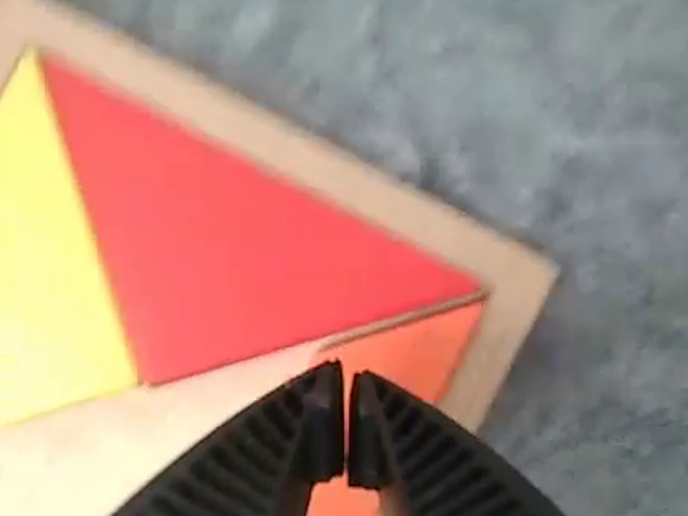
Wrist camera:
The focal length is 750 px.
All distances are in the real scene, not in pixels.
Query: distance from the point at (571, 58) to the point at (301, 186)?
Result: ~6.4 centimetres
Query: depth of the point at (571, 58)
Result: ~15.8 centimetres
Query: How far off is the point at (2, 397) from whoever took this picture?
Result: ~15.2 centimetres
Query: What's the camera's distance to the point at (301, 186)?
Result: ~15.0 centimetres
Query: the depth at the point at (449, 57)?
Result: ~15.9 centimetres
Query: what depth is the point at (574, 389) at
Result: ~15.8 centimetres
